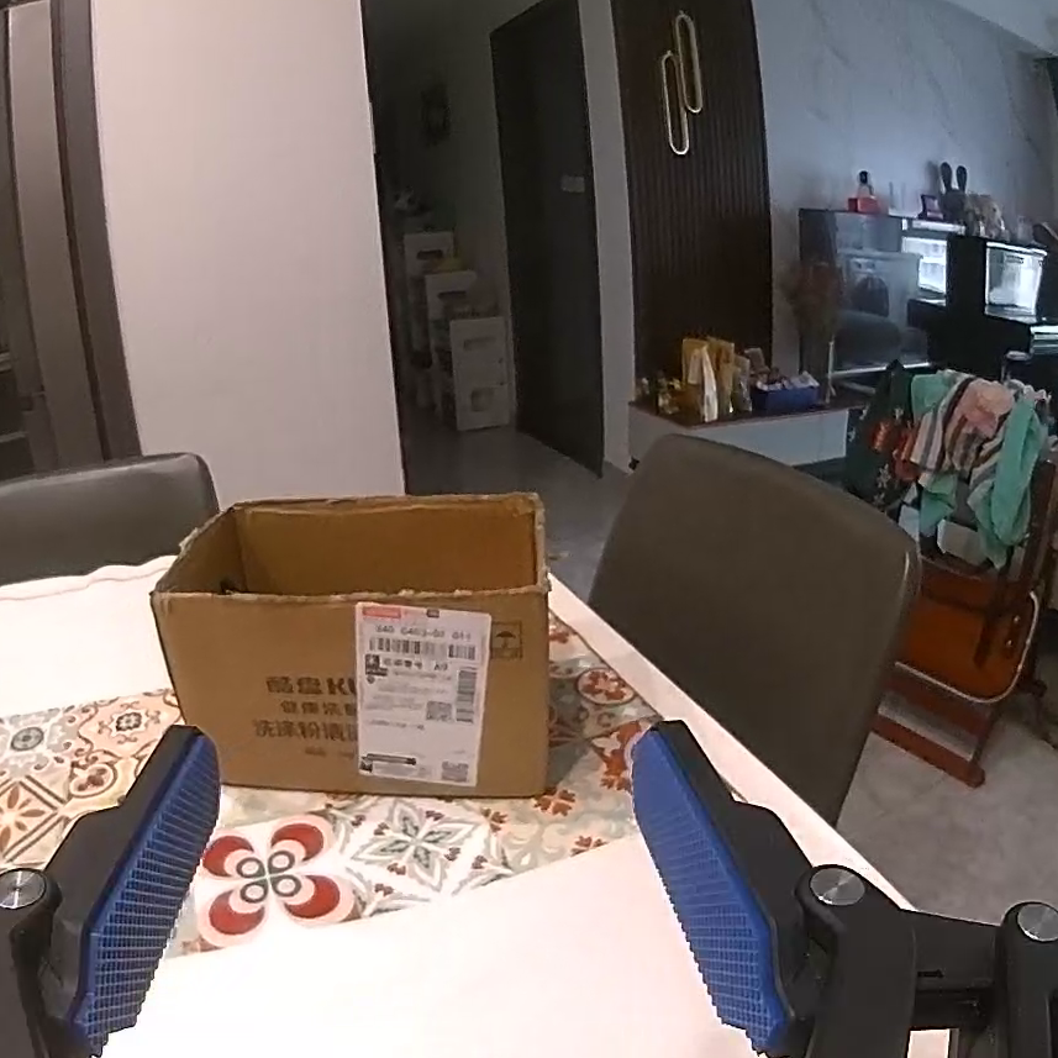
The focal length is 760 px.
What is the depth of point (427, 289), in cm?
386.0
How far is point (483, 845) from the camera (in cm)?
42.6
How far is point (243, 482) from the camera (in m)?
1.695
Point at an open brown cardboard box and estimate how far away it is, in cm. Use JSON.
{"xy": [364, 669], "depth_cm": 42.8}
